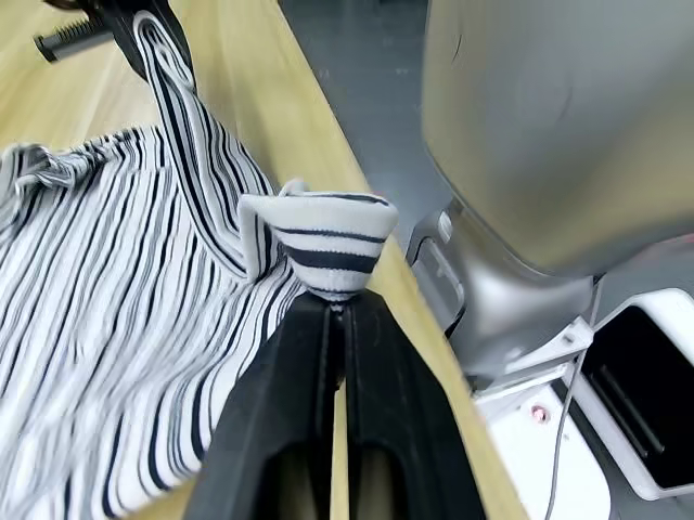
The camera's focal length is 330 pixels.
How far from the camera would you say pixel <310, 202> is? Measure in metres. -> Approx. 0.076 m.
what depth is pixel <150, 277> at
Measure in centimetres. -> Approx. 20.3 cm.
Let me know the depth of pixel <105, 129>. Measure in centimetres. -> Approx. 32.2 cm.
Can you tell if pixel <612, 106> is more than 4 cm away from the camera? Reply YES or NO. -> YES.
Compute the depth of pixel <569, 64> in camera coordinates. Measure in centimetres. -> Approx. 9.8 cm.
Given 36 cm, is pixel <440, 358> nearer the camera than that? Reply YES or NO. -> YES.
